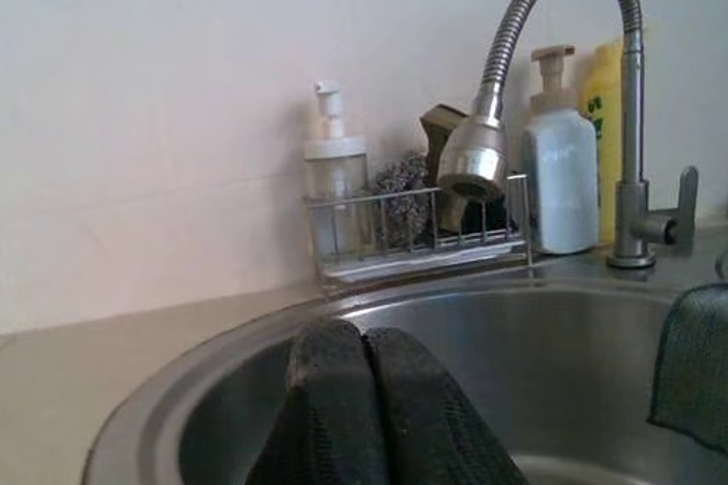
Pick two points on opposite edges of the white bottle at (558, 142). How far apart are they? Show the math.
True span ≈ 18.0 cm
Endpoints: (554, 47), (564, 252)
Span in the image = √((564 − 554)² + (252 − 47)²) = 205 px
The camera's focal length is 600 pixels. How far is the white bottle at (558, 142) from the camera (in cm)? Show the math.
Depth = focal length × true span ÷ span in the image = 600 × 18.0 ÷ 205 = 52.7 cm
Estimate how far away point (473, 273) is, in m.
0.528
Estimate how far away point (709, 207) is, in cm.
61.7
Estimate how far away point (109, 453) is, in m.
0.309
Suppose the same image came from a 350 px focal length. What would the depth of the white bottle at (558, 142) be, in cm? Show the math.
Depth = focal length × true span ÷ span in the image = 350 × 18.0 ÷ 205 = 30.7 cm
